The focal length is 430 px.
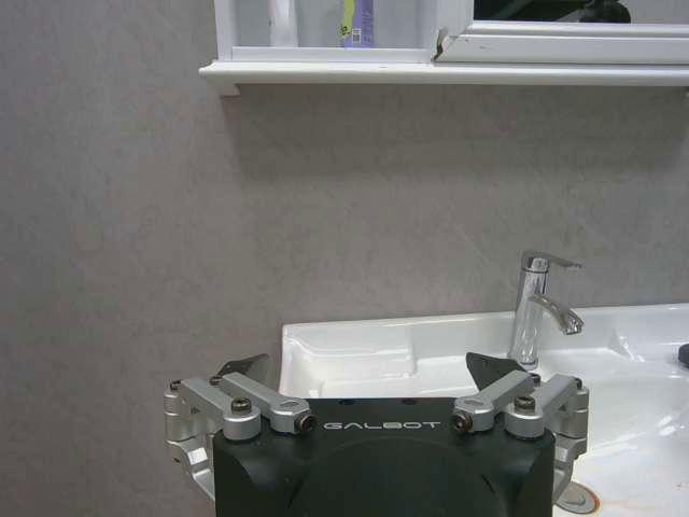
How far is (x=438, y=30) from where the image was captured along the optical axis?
532mm

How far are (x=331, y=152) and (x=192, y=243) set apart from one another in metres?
0.261

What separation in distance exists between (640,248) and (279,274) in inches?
25.19

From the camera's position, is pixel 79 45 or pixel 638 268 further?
pixel 638 268

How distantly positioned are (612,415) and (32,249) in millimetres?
932

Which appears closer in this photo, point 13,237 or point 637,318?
point 13,237

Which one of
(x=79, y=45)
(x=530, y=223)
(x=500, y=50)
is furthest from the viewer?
(x=530, y=223)

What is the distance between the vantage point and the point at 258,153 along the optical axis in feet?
2.126

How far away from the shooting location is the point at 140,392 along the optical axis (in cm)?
71.5

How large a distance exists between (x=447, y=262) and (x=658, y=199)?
15.44 inches

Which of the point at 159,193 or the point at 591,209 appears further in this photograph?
the point at 591,209

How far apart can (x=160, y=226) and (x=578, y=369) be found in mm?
706

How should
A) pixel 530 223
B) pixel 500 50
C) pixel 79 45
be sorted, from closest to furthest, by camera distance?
1. pixel 500 50
2. pixel 79 45
3. pixel 530 223

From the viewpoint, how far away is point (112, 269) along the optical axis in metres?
0.666

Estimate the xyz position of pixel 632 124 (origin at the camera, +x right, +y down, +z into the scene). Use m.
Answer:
(0.477, -0.234, 0.702)

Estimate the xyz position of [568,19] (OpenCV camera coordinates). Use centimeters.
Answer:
(31.0, -34.1, 58.6)

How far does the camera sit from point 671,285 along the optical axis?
0.780m

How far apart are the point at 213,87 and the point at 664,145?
2.448ft

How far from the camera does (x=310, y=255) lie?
691 millimetres

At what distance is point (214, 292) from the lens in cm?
68.9

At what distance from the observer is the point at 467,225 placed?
0.708 metres

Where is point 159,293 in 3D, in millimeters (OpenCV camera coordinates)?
(-301, 46, 681)

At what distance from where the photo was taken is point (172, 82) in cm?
61.6
